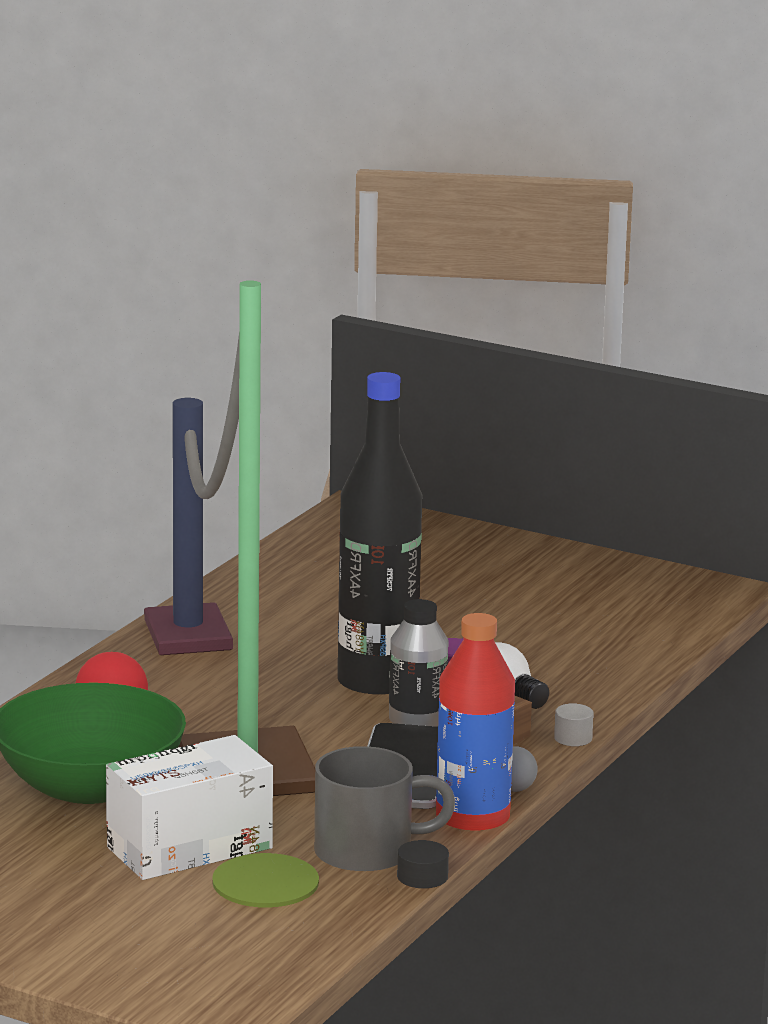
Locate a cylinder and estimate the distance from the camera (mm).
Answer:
(573,724), 2993 mm

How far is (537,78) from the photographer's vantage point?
16.725ft

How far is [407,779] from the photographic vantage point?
276.1 centimetres

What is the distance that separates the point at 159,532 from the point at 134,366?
11.37 inches

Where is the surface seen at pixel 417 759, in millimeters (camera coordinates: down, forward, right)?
(221, 2951, 30)

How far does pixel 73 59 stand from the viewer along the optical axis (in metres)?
5.152

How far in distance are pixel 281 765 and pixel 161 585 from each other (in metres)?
2.565

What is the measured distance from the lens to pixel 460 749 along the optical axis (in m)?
2.817

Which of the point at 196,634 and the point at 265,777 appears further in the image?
the point at 196,634

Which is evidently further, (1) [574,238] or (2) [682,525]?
(1) [574,238]

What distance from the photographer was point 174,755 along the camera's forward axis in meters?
2.786

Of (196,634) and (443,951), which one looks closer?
(196,634)

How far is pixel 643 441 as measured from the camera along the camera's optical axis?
11.117 ft

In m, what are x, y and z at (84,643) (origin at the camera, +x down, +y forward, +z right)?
(0.217, 5.452, -0.494)

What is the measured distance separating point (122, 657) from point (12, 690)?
7.552 feet

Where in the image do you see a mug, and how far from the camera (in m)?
[369, 807], 2.747 m

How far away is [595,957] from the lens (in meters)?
3.622

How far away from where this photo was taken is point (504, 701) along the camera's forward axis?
280.7 cm

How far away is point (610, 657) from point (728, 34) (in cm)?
207.4
